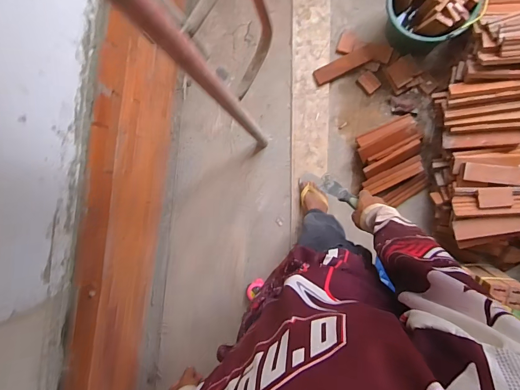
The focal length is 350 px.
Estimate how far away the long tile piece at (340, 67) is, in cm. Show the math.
Edge pixels: (314, 79), (374, 48)
Actual size ≈ 27.1 cm
Size in the image = √((374 − 314)² + (79 − 48)²) = 68 px
Distance from the camera = focal length × actual size ÷ size in the image = 350 × 27.1 ÷ 68 = 139.5 cm
